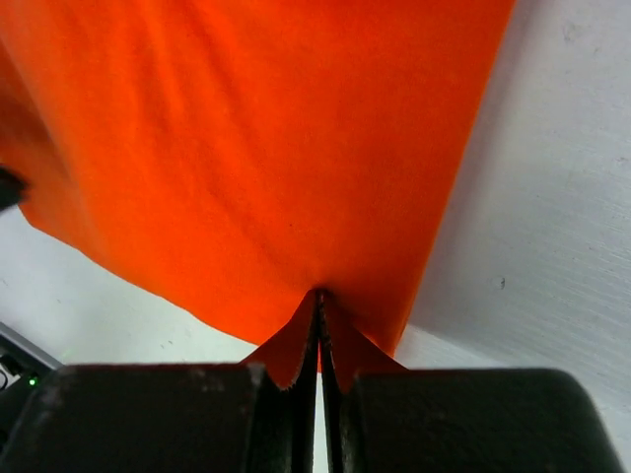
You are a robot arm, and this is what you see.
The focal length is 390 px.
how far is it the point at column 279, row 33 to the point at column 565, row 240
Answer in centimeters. 8.9 centimetres
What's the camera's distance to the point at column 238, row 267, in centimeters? 15.3 centimetres
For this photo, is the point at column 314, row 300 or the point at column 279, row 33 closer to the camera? The point at column 279, row 33
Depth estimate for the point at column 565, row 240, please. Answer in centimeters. 9.7 centimetres
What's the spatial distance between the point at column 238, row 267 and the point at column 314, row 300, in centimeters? 3.8 centimetres
